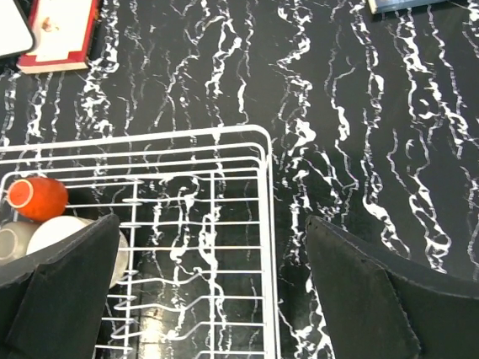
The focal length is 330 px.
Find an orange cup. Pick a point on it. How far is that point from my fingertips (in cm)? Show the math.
Where the fingertips would meet: pixel (209, 224), depth ≈ 14.9 cm
Orange cup: pixel (38, 198), depth ≈ 43.0 cm
Ahead = object depth - fingertip depth = 43.0 - 14.9 = 28.1 cm
Right of the fingertips ≈ -22.8 cm
Down from the fingertips ≈ 0.3 cm
Straight-line distance = √(ahead² + right² + down²) = √(28.1² + (-22.8)² + 0.3²) = 36.2 cm
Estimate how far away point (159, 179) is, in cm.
48.5
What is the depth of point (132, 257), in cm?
45.3
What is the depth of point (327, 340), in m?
0.380
